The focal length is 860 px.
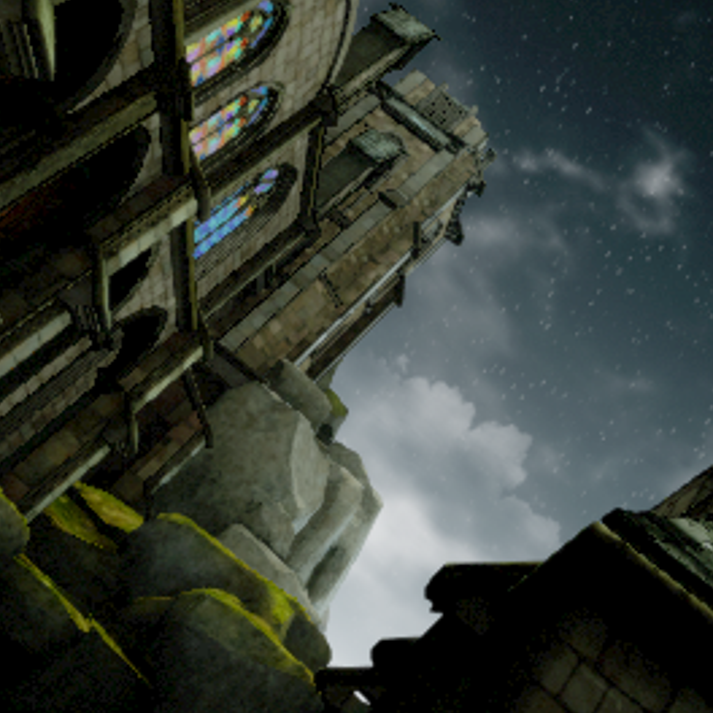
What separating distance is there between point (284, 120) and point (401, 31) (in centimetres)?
527

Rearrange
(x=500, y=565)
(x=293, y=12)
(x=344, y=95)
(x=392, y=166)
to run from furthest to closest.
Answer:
(x=392, y=166) > (x=344, y=95) > (x=293, y=12) > (x=500, y=565)

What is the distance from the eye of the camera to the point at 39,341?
15.1 meters

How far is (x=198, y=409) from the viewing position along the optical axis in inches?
1070

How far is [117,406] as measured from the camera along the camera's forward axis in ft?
67.8

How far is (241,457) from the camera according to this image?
28.8m

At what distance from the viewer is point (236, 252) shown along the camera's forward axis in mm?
28744

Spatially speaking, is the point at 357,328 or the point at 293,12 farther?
the point at 357,328

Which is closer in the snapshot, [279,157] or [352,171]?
[279,157]

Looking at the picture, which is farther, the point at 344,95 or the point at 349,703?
the point at 344,95

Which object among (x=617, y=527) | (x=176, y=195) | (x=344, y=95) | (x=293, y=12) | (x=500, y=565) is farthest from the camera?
(x=344, y=95)

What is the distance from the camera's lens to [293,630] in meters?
21.7

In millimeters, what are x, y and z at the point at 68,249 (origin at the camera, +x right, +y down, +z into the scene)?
(-4596, -1811, 15423)

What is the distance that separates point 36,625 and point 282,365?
16662mm

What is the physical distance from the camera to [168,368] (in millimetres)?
21351

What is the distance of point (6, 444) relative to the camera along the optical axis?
2554cm

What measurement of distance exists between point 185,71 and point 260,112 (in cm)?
1066

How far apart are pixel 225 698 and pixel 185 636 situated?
154 centimetres

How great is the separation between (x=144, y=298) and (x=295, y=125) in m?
8.38

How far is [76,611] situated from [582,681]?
13.1 meters

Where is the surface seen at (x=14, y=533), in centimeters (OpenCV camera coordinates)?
(-526, 277, 1532)

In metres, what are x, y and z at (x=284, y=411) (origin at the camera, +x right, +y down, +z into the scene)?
(-2.15, 1.77, 29.75)

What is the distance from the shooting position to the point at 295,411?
29.8 m
